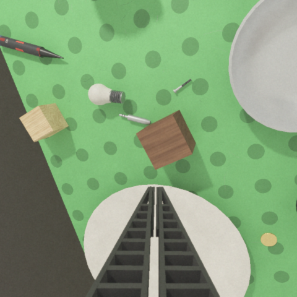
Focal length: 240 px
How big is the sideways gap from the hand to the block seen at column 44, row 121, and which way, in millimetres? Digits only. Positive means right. -156
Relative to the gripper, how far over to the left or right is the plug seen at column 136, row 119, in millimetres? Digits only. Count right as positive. -29
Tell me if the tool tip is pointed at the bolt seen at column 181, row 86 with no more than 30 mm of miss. no
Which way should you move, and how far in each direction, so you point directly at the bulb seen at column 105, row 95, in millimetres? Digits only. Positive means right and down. (-68, -34)
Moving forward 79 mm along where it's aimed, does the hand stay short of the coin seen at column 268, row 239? yes
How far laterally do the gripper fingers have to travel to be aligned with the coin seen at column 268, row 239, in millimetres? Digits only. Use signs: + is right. 162
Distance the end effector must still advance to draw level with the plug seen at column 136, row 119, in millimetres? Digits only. 194
